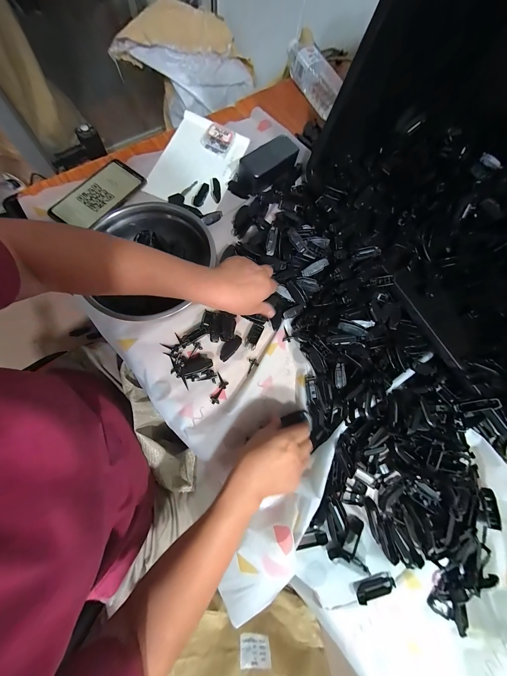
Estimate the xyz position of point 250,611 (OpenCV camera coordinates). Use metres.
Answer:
(-0.005, 0.370, 0.312)

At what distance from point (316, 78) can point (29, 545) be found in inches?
35.62

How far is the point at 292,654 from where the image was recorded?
0.665 m

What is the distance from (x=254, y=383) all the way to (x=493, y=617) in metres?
0.462

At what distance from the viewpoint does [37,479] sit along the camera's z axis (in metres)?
0.191

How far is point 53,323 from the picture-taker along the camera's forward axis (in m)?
0.861

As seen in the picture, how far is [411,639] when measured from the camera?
314mm

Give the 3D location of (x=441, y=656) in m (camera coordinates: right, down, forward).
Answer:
(0.255, 0.433, 0.314)

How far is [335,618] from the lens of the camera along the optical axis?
324 mm

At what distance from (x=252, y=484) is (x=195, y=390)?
0.162 meters

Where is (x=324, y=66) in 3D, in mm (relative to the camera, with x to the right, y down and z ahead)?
(162, -622, 529)

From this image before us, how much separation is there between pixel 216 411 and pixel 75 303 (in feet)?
2.768

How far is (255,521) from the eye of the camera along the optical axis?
326 mm

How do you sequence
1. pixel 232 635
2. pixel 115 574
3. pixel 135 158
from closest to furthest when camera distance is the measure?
pixel 115 574
pixel 135 158
pixel 232 635

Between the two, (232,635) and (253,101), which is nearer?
(253,101)

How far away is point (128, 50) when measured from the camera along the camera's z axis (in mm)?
764

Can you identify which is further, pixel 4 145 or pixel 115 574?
pixel 4 145

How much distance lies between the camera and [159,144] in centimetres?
47.4

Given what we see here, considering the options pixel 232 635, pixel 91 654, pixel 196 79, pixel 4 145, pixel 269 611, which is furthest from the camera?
pixel 4 145

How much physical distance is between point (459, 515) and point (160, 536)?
479mm

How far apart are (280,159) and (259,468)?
54.3cm

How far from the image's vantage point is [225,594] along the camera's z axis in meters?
0.319

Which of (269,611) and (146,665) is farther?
(269,611)
